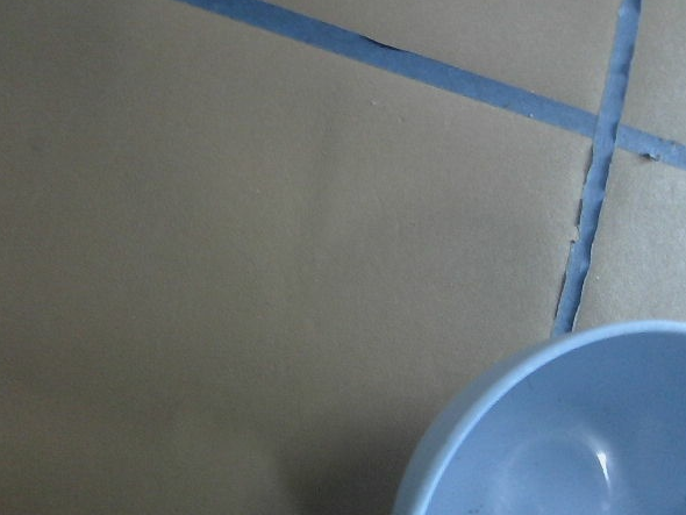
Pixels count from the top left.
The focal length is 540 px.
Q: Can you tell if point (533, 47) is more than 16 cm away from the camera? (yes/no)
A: Yes
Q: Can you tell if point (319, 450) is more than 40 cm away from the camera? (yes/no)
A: No
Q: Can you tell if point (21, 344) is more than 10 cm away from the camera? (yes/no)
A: Yes
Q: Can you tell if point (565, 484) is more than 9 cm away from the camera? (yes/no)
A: Yes
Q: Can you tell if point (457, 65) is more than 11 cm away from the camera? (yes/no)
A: Yes
